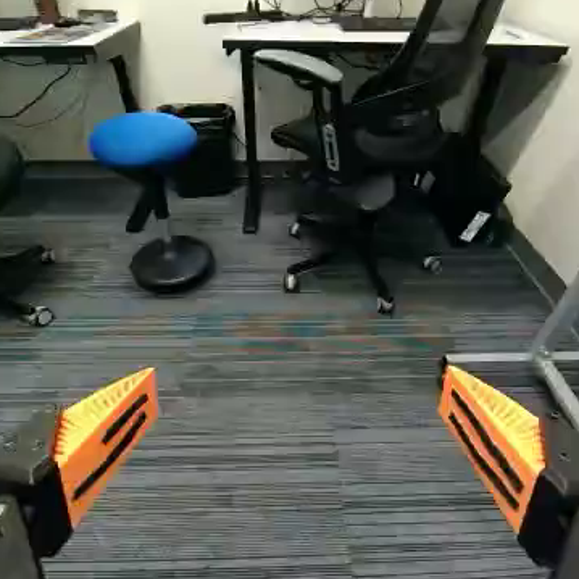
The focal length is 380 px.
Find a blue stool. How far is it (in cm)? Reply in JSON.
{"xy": [136, 144], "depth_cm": 110.7}
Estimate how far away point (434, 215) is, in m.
1.95
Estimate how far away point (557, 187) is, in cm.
144.3
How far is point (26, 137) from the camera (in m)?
2.08
